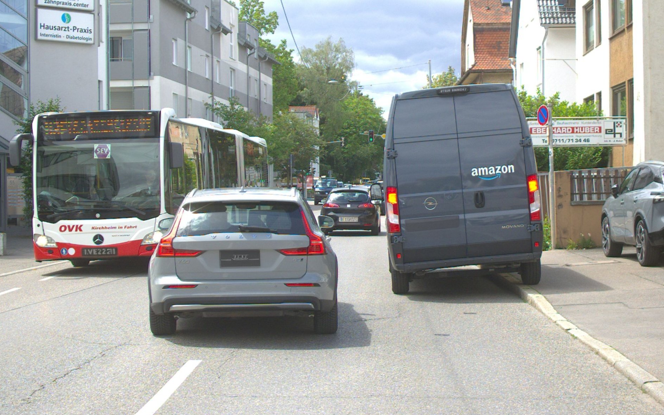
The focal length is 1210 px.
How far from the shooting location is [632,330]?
484 inches

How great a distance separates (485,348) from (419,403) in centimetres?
278

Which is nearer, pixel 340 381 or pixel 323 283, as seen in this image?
pixel 340 381

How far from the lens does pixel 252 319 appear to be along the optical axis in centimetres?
1124

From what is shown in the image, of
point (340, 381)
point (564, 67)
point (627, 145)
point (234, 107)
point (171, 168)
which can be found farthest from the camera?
point (234, 107)

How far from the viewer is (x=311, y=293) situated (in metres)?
10.9

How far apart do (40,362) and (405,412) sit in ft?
12.1

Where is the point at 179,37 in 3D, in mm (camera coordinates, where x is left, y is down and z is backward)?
(7981, -8841, -63102)

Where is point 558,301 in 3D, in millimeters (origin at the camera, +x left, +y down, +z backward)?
(-2751, 1135, -14707)

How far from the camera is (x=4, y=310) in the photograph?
51.2 ft

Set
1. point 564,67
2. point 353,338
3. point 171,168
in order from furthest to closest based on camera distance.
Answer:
point 564,67 → point 171,168 → point 353,338

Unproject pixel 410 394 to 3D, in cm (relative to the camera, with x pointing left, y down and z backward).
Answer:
(-57, 136, -886)

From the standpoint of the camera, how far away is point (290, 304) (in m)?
10.9

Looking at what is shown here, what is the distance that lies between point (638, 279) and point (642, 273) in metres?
0.74

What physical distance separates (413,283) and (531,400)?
761 centimetres

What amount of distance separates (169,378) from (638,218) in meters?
11.9

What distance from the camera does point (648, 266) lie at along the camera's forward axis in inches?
735

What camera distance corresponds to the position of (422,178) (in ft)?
51.6

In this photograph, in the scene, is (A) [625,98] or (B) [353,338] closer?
(B) [353,338]

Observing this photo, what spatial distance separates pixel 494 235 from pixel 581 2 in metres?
24.7

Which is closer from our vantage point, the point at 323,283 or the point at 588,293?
the point at 323,283

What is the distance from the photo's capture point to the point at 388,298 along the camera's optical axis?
1610 centimetres

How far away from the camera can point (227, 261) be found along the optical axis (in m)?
11.0
